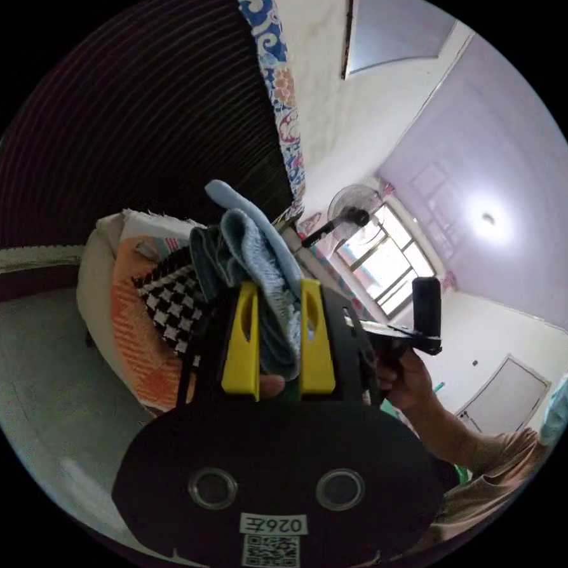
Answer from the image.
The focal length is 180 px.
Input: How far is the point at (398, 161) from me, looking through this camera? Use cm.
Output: It's roughly 262.6 cm from the lens.
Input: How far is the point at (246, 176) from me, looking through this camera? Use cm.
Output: Roughly 61.5 cm.
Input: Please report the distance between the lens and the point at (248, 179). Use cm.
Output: Close to 63.8 cm.
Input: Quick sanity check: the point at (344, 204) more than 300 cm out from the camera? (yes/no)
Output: no
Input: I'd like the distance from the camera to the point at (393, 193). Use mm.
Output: The depth is 3401 mm.
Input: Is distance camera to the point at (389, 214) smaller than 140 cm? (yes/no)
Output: no
